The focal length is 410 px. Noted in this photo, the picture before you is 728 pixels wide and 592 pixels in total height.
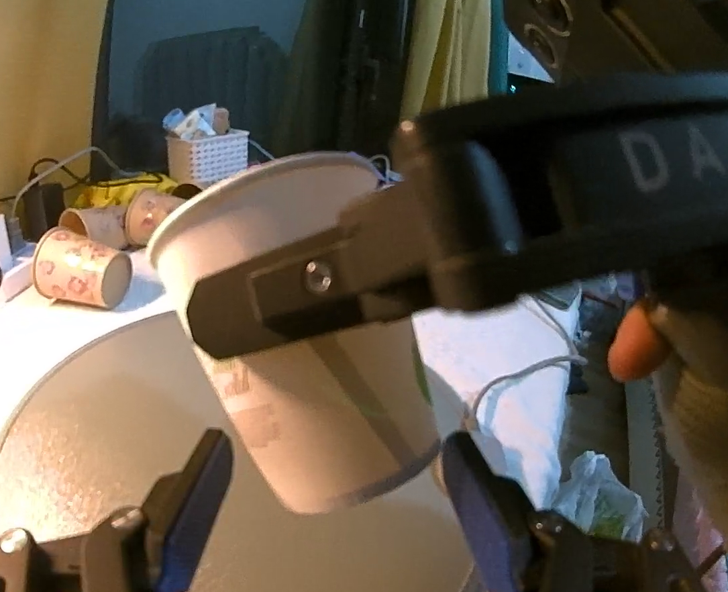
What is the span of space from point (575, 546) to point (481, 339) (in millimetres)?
299

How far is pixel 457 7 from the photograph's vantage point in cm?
98.4

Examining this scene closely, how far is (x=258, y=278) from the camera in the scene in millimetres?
69

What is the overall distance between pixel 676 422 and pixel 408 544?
0.141 m

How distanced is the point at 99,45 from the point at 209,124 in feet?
0.686

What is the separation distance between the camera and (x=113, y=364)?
256mm

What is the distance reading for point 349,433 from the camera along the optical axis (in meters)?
0.093

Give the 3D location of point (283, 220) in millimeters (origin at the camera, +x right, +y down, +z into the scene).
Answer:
(-17, -17, 88)

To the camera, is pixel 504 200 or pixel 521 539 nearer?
pixel 504 200

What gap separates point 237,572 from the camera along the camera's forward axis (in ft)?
0.479

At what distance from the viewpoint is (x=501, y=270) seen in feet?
0.118

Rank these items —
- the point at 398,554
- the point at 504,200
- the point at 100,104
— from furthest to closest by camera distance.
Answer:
the point at 100,104 > the point at 398,554 > the point at 504,200

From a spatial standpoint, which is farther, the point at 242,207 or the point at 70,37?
the point at 70,37

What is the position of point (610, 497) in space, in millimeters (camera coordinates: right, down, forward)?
(493, 373, 627)

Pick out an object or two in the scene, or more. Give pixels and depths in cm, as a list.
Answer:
- mat [82, 473]: 17.2 cm

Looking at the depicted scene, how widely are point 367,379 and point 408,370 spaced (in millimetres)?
15

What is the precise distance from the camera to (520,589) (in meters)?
0.061

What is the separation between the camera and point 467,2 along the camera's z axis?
0.997 meters
